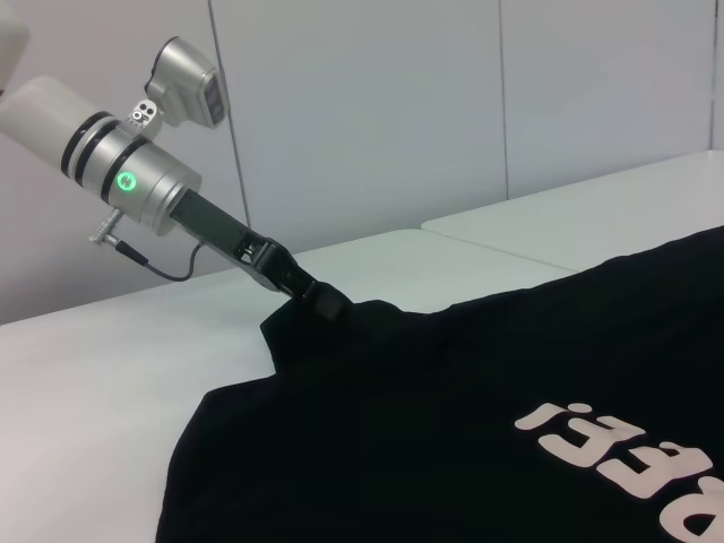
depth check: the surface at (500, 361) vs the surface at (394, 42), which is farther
surface at (394, 42)

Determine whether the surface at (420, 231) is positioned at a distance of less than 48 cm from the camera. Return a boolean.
false

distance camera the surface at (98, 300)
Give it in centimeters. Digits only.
81

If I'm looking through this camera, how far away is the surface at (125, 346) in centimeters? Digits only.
61

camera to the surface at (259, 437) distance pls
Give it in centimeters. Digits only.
42

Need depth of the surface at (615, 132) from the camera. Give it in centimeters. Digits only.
106

